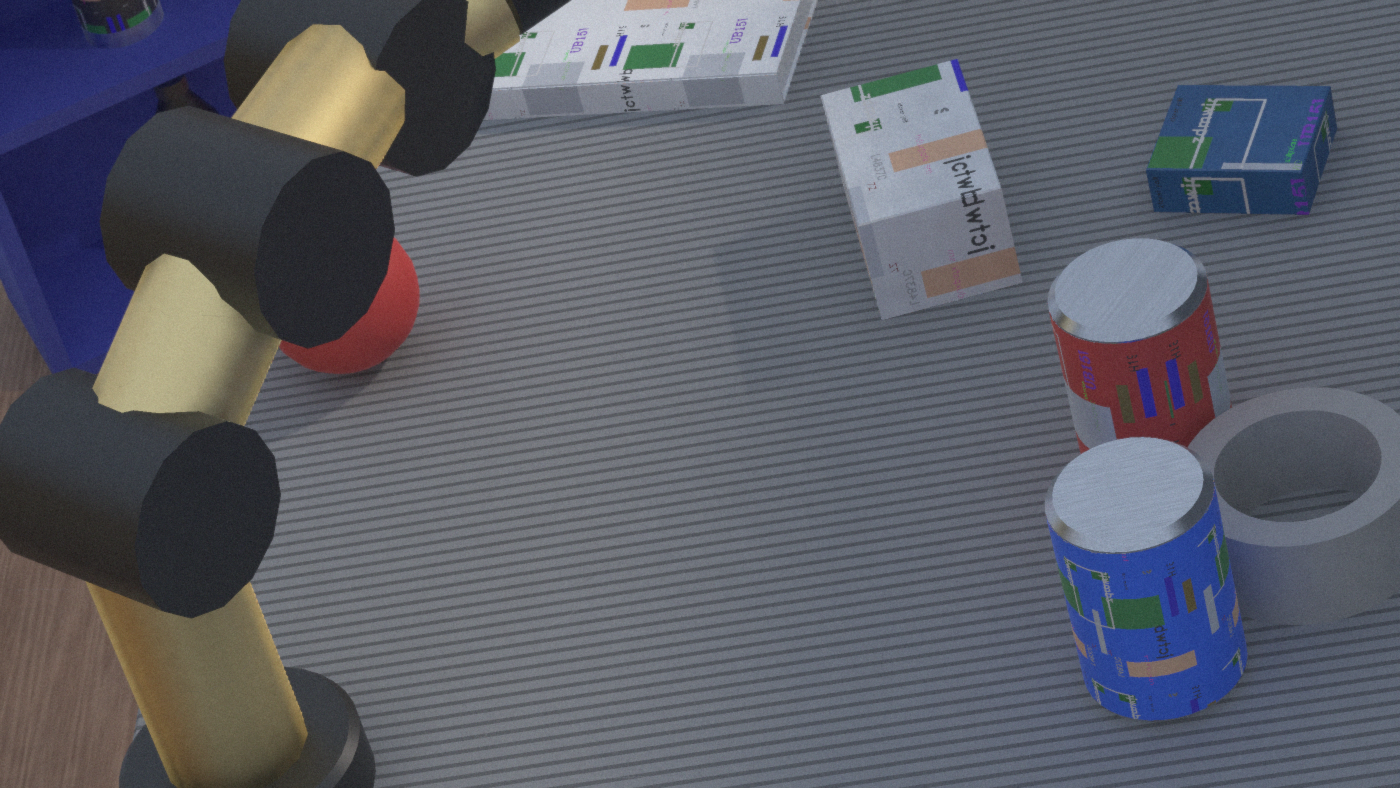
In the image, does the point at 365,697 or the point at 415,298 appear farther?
the point at 415,298

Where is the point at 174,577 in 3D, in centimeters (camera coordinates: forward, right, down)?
(181.8, -22.5, 7.9)

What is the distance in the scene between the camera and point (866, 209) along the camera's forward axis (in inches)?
83.25

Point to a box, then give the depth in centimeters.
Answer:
(921, 189), 211.7 centimeters

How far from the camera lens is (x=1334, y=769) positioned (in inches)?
72.19

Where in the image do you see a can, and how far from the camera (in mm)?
(1138, 343), 1920 mm

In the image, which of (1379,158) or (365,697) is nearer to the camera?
(365,697)

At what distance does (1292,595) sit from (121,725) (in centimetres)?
151.7

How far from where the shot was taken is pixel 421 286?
2256mm

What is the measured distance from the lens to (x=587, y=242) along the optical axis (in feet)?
7.391

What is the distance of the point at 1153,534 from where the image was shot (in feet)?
5.941

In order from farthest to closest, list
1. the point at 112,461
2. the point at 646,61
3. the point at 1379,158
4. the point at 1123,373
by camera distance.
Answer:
the point at 646,61, the point at 1379,158, the point at 1123,373, the point at 112,461

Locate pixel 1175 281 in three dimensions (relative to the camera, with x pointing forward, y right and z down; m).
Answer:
(1.938, 0.217, -0.051)

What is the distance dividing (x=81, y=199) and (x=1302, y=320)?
181.8cm

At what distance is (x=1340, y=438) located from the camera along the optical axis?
6.391 ft

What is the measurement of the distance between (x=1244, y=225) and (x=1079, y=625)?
0.349 meters

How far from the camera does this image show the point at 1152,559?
1.814 metres

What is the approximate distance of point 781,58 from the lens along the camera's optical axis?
2309mm

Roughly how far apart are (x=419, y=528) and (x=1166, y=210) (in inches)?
16.25
